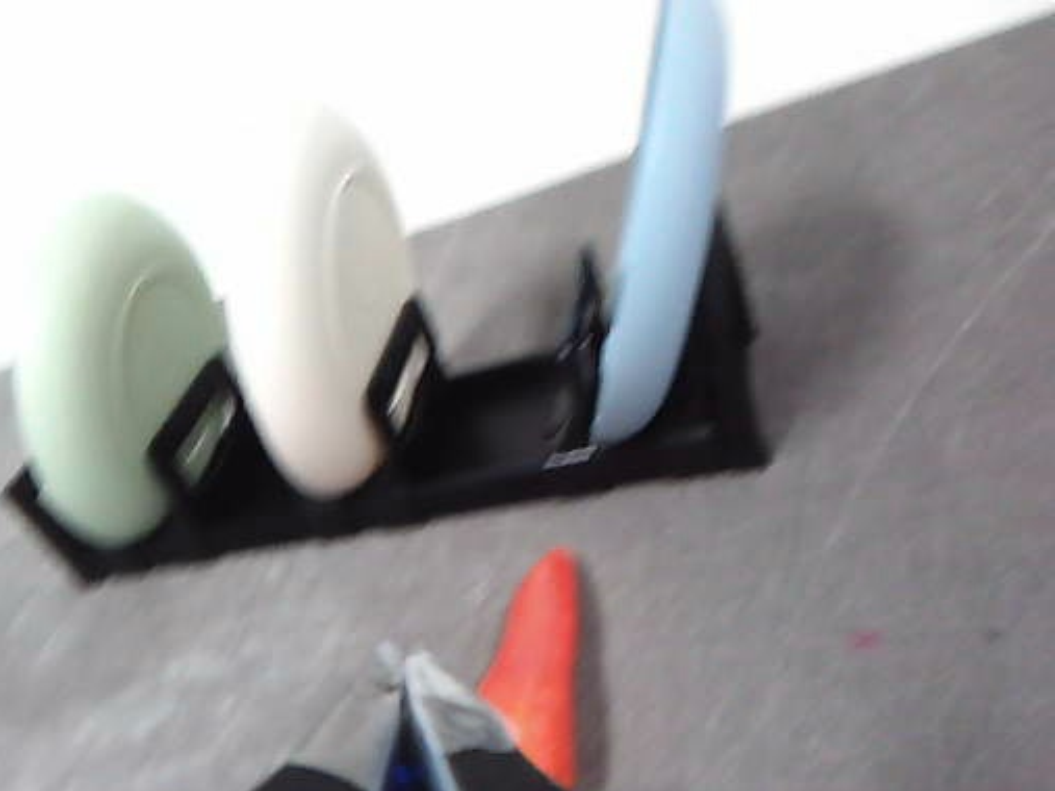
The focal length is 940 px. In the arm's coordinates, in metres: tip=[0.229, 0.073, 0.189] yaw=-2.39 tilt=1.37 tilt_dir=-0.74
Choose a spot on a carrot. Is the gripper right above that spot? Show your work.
Carrot: pixel (539, 667)
Where the gripper would land: below the picture
Gap right in the picture ~ -0.006 m
Gap up in the picture ~ 0.156 m
Picture right, in the arm's axes = (cos(yaw), sin(yaw)) = (cos(-2.39), sin(-2.39)) = (-0.731, -0.683)
Picture up, in the arm's axes = (-sin(yaw), cos(yaw)) = (0.683, -0.731)
Move = gap right * picture right + gap up * picture up = -0.006 * (-0.731, -0.683) + 0.156 * (0.683, -0.731) = (0.111, -0.110) m
New position = tip + move = (0.229, 0.073) + (0.111, -0.110) = (0.340, -0.037) m
Distance to move = sqrt(0.111**2 + (-0.110)**2) = 0.156 m
Lined up (within 0.02 m)? 0.156 >= 0.02, so no
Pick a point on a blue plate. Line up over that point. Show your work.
Blue plate: pixel (664, 209)
Where the gripper would land: below the picture
Gap right in the picture ~ 0.083 m
Gap up in the picture ~ 0.226 m
Picture right, in the arm's axes = (cos(yaw), sin(yaw)) = (cos(-2.39), sin(-2.39)) = (-0.731, -0.683)
Picture up, in the arm's axes = (-sin(yaw), cos(yaw)) = (0.683, -0.731)
Move = gap right * picture right + gap up * picture up = 0.083 * (-0.731, -0.683) + 0.226 * (0.683, -0.731) = (0.094, -0.222) m
New position = tip + move = (0.229, 0.073) + (0.094, -0.222) = (0.323, -0.149) m
Distance to move = sqrt(0.094**2 + (-0.222)**2) = 0.241 m
Lined up already (within 0.02 m)? 0.241 >= 0.02, so no
